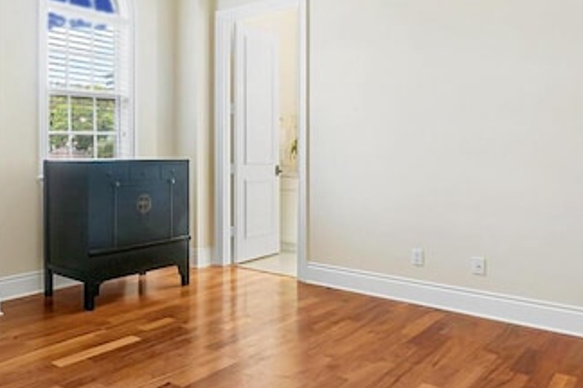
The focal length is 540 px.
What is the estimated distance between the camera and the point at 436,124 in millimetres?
3924

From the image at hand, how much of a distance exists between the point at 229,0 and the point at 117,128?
1.58 metres

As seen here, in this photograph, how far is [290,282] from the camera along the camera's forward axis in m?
4.53

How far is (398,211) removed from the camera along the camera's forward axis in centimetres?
412

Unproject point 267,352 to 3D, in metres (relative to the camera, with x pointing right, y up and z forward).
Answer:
(-0.15, -0.84, 2.98)

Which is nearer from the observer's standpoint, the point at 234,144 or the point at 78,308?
the point at 78,308

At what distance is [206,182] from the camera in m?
5.04

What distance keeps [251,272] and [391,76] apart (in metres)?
2.05

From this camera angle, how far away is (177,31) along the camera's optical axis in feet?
16.2

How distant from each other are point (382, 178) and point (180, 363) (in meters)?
2.11

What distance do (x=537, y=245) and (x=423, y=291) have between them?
777mm

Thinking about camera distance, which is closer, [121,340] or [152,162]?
[121,340]

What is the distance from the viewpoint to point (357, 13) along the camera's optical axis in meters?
4.18

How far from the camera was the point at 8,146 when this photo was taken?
3590mm

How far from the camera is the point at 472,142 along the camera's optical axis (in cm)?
380

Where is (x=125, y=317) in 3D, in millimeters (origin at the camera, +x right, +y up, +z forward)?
(-1076, -792, 3403)

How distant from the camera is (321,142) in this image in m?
4.43

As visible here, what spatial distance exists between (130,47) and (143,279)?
6.59 ft

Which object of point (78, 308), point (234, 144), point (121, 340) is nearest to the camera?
point (121, 340)

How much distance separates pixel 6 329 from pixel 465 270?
2.93 m

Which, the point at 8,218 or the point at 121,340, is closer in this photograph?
the point at 121,340

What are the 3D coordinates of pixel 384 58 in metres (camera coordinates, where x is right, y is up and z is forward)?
(0.64, 1.00, 4.10)

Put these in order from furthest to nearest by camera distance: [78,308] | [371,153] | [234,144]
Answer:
1. [234,144]
2. [371,153]
3. [78,308]
